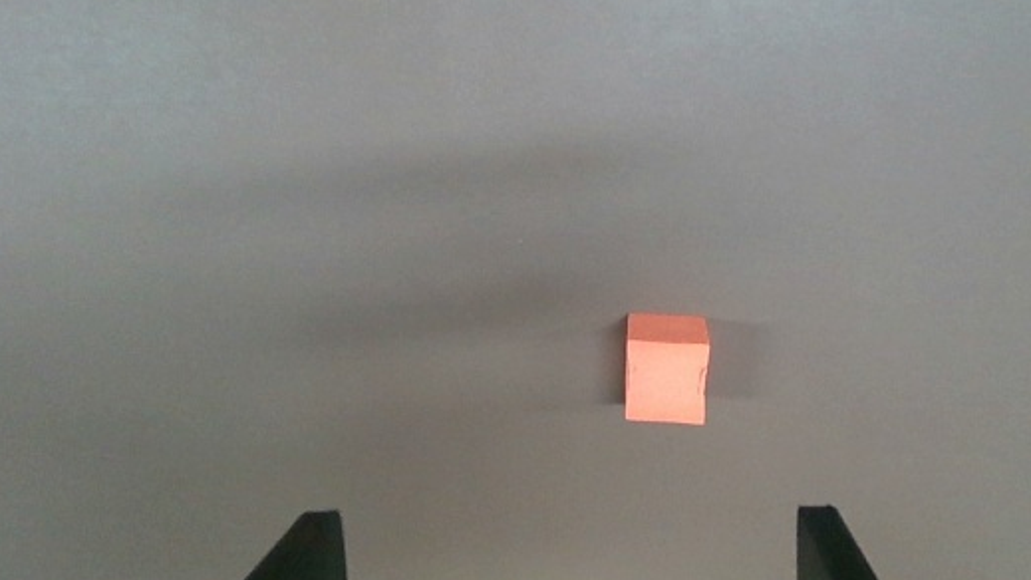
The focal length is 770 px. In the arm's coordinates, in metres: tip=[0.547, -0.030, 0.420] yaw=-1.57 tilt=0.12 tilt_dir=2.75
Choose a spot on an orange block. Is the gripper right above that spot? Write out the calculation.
Orange block: pixel (668, 346)
Where the gripper would land: (629, 186)
Gap right in the picture ≈ 0.029 m
Gap up in the picture ≈ -0.107 m
Picture right, in the arm's axes = (cos(yaw), sin(yaw)) = (cos(-1.57), sin(-1.57)) = (0.001, -1.000)
Picture up, in the arm's axes = (-sin(yaw), cos(yaw)) = (1.000, 0.001)
Move = gap right × picture right + gap up × picture up = 0.029 × (0.001, -1.000) + (-0.107) × (1.000, 0.001) = (-0.107, -0.029) m
New position = tip + move = (0.547, -0.030) + (-0.107, -0.029) = (0.440, -0.059) m
Distance to move = √((-0.107)² + (-0.029)²) = 0.111 m
Lined up (within 0.02 m)? 0.111 ≥ 0.02, so no
